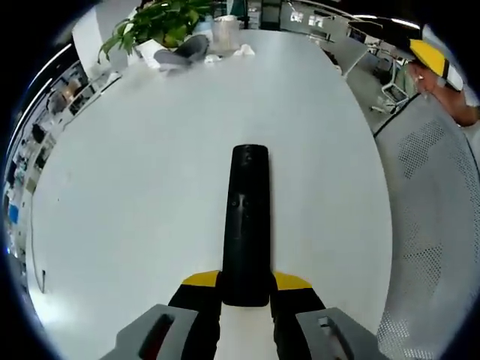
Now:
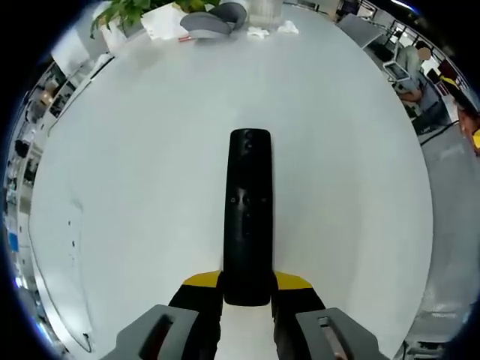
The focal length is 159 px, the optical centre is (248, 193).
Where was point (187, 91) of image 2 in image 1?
[138, 110]
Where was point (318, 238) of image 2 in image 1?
[159, 202]
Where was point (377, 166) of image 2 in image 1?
hidden
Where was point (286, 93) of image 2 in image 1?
[192, 104]
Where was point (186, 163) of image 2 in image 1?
[117, 153]
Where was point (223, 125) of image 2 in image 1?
[142, 131]
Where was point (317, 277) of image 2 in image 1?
[152, 236]
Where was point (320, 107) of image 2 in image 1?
[213, 109]
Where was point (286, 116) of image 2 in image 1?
[179, 120]
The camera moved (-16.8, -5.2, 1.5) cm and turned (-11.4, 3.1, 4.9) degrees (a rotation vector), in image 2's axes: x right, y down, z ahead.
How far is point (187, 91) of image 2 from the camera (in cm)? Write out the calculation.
Same point in image 1: (138, 110)
Lens distortion: too large to triangulate
Depth by eye ≈ 16.8 cm
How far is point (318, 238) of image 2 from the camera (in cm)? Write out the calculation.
Same point in image 1: (159, 202)
Lens distortion: too large to triangulate
Depth by eye ≈ 13.2 cm
